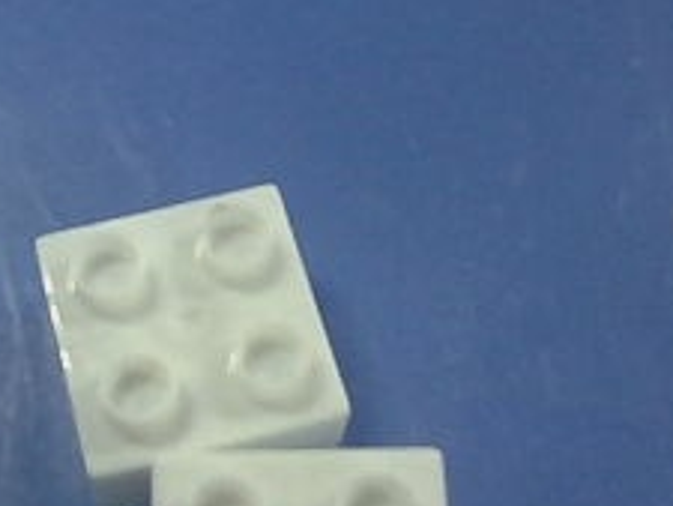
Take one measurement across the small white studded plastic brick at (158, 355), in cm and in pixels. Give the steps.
Real size ≈ 3.1 cm
Opposite edges: (66, 379), (319, 316)
Size in pixels = √((319 - 66)² + (379 - 316)²) = 261 px
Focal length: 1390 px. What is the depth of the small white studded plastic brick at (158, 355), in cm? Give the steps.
Distance = focal length × real size / size in pixels = 1390 × 3.1 / 261 = 16.5 cm
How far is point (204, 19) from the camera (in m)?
0.217
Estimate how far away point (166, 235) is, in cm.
17.7
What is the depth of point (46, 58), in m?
0.213
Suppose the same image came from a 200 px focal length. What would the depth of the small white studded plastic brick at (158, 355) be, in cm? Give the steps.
Distance = focal length × real size / size in pixels = 200 × 3.1 / 261 = 2.4 cm
